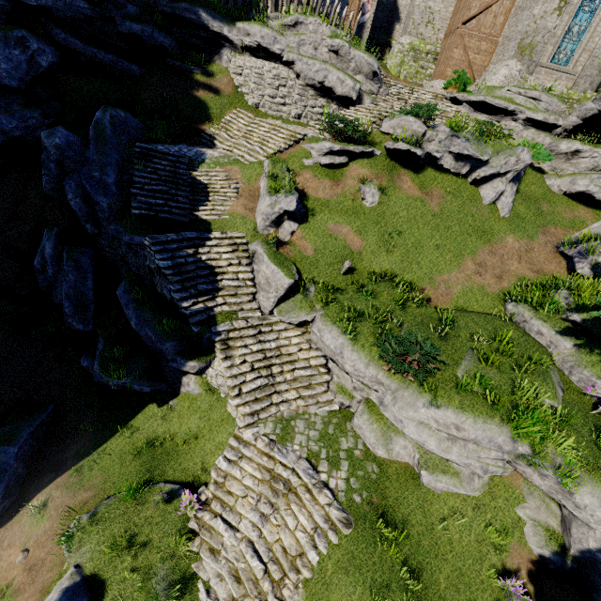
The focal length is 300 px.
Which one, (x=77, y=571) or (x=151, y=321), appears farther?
(x=151, y=321)

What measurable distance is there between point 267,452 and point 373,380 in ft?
13.3

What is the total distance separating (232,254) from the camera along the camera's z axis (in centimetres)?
1272

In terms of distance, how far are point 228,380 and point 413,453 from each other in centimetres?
634

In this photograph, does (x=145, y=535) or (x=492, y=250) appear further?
(x=492, y=250)

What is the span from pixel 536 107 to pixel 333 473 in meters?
23.8

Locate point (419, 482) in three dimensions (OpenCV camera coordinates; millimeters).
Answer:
(3533, 5404, 8938)

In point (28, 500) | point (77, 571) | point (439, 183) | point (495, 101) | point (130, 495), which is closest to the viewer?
point (77, 571)

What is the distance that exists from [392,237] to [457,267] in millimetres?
3330

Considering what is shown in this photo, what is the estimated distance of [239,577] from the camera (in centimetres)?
788

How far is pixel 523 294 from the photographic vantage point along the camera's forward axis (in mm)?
13375

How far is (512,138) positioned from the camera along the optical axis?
57.9 ft

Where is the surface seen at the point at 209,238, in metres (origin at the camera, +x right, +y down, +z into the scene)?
(-3.85, -2.62, 12.78)

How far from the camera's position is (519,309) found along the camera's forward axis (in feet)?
41.1

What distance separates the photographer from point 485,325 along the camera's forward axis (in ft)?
39.2

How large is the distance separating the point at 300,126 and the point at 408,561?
2129cm

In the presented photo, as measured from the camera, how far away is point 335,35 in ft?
58.6

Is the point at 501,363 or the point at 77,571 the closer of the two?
the point at 77,571

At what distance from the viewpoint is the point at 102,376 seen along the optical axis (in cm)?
1077

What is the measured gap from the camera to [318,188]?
14820 millimetres

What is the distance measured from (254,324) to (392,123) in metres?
12.2

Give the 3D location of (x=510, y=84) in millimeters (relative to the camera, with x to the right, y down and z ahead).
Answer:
(13510, -13873, 19344)

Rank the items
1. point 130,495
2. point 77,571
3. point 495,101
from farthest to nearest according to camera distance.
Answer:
point 495,101 > point 130,495 > point 77,571
